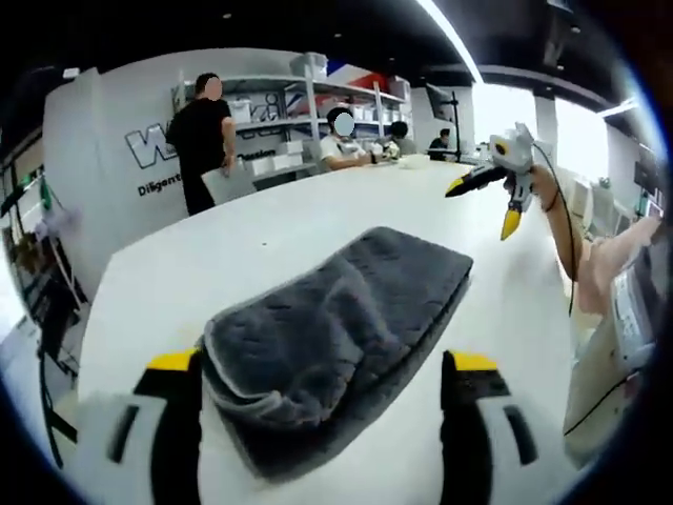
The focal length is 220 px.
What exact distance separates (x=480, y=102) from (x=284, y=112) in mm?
4817

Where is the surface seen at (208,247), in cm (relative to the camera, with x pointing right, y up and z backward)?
(-30.4, 1.0, -49.4)

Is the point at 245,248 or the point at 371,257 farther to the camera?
the point at 245,248

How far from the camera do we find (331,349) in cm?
18.3

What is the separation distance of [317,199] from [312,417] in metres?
0.698

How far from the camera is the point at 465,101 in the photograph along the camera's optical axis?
386.2cm

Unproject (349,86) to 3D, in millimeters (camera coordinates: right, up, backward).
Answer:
(289, 2455, -2610)

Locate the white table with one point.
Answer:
(252, 242)

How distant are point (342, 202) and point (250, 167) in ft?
5.924

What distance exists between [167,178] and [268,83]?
1.579m

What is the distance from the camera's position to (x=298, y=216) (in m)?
0.615

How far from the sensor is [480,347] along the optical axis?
18.8 centimetres

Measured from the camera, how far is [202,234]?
1.948ft

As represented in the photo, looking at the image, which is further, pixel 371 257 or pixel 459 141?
pixel 459 141

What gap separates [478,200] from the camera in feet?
2.066

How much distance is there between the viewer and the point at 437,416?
13.7 cm

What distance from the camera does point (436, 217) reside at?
1.710 ft

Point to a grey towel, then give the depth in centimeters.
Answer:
[337,337], 19.5 centimeters

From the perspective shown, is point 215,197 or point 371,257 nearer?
point 371,257
